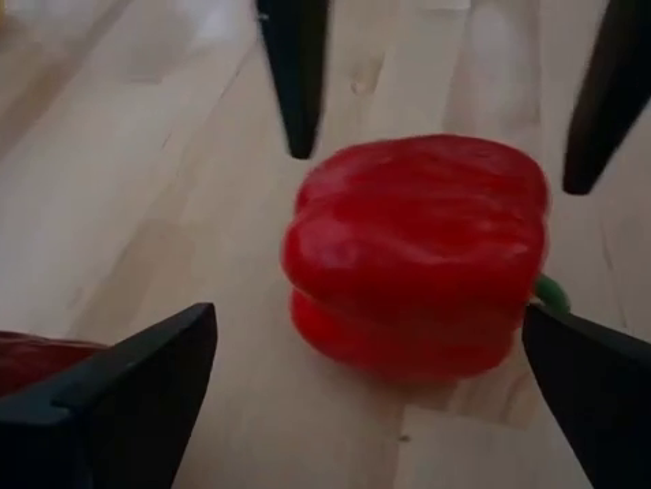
What's the distance from my viewpoint to the pepper? Answer in a sentence.
Answer:
Measured from the camera, the pepper is 0.116 m away.
Determine whether the pepper is wider than 0.2 m.
Answer:
No.
